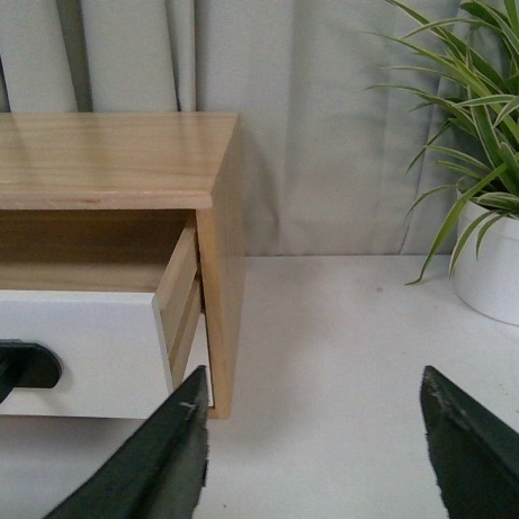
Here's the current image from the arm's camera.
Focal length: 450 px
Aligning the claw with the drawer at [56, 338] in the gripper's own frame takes 11.1 centimetres to the left and 6.5 centimetres down.
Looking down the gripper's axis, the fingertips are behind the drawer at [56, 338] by 9.6 centimetres.
